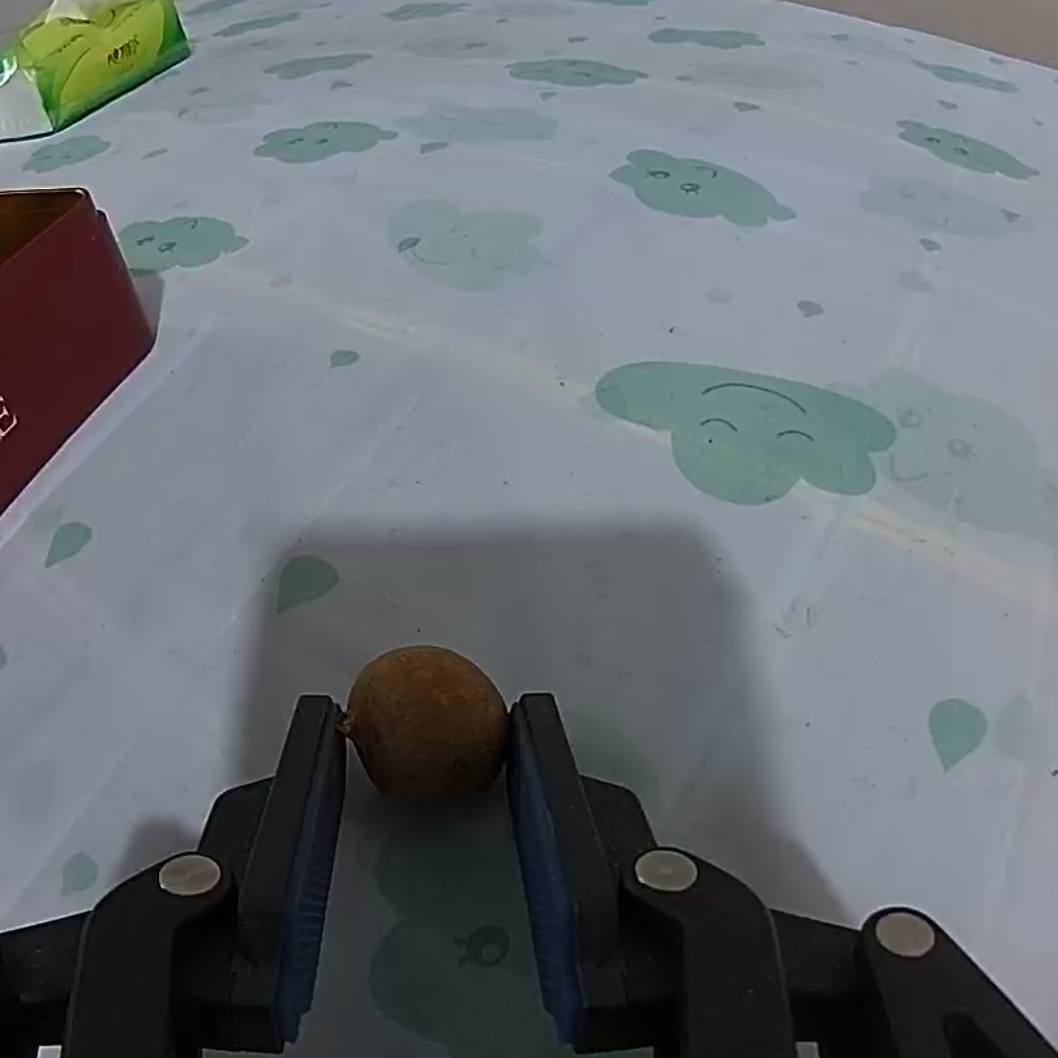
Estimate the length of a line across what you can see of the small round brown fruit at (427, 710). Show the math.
Actual size ~ 2.4 cm
Endpoints: (427, 646), (427, 804)
Apparent size = 804 - 646 = 158 px
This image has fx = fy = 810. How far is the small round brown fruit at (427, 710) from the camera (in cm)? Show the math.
Distance from the camera = focal length * actual size / apparent size = 810 * 2.4 / 158 = 12.3 cm
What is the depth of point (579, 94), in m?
0.317
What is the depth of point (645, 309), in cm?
20.1
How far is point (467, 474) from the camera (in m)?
0.170
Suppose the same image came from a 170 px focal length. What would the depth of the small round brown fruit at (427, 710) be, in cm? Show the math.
Distance from the camera = focal length * actual size / apparent size = 170 * 2.4 / 158 = 2.6 cm
